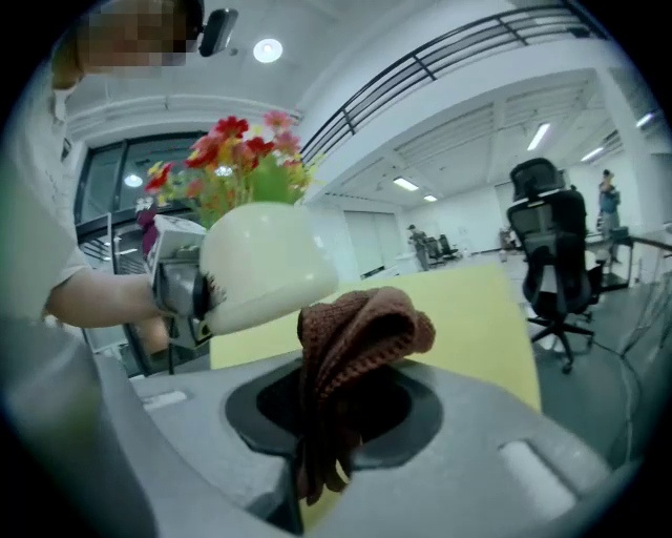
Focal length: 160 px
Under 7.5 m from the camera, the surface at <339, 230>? Yes
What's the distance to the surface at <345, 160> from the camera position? 2.38 m
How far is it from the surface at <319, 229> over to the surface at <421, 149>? 2.76 m
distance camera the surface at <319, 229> 3.68 m
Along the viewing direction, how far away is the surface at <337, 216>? 4.10 m
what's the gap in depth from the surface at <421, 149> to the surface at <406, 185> 0.93 m
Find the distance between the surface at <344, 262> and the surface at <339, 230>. 0.84 m
